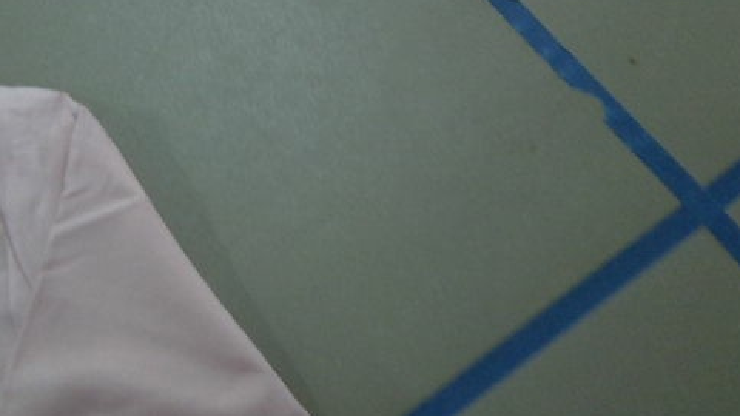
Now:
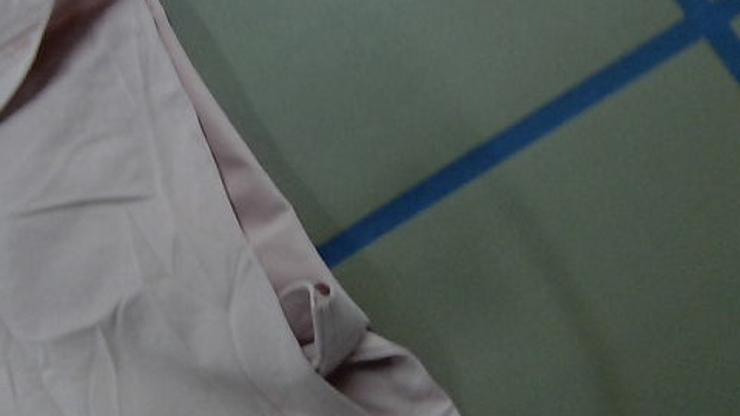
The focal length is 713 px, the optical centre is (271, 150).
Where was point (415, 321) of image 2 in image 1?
out of view
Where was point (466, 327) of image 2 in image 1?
out of view
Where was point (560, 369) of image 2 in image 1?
out of view
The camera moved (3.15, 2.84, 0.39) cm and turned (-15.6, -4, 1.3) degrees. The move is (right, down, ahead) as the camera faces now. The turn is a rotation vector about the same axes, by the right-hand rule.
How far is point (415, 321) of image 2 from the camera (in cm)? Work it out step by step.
Match in image 1: out of view, so can't triangulate
Depth by eye ≈ 24.3 cm
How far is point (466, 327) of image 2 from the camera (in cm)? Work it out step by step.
Match in image 1: out of view, so can't triangulate
Depth by eye ≈ 24.0 cm
